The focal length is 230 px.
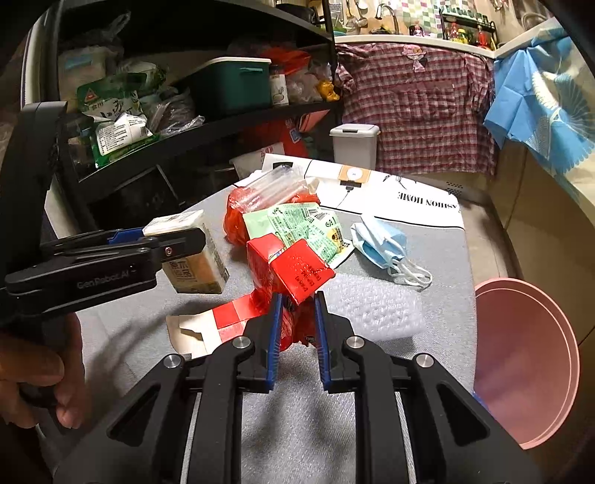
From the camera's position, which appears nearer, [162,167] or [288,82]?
[162,167]

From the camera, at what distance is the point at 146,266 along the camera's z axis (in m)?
0.091

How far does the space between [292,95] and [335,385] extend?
0.948 meters

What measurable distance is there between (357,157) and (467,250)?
31.27 inches

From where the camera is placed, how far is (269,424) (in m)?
0.124

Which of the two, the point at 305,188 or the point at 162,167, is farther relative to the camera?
the point at 162,167

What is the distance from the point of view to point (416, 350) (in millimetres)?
152

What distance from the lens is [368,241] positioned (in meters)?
0.241

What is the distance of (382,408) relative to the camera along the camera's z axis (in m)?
0.048

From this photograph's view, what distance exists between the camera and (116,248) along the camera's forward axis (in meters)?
0.084

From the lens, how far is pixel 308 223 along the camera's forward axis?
0.913 feet

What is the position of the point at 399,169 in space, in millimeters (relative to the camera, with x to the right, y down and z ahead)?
(516, -377, 1035)

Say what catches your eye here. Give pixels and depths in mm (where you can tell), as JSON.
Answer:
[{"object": "crumpled red carton", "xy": [294, 268], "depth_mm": 124}, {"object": "green wrapper", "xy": [298, 227], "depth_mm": 257}, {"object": "pink basin", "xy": [521, 357]}, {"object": "blue face mask", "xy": [379, 238], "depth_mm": 225}, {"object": "white lidded bin", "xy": [353, 145], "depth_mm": 887}]

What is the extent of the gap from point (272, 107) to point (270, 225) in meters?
0.587

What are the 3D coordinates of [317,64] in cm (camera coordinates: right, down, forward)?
(10.1, -90.9, 89.1)

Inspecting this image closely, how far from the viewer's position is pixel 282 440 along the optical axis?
0.113m

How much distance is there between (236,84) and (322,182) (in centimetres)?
36.0

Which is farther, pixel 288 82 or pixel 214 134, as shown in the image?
pixel 288 82
